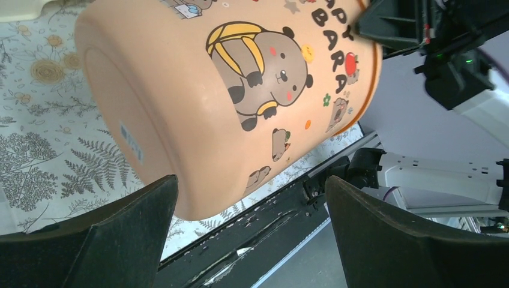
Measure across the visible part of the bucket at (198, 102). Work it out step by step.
Actual span ~ 28.4 cm
Edge pixels: (99, 110), (365, 110)
Span in the image = 365 - 99 = 266 px
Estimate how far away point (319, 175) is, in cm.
64.5
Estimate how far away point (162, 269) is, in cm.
40.4
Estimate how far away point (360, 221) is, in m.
0.101
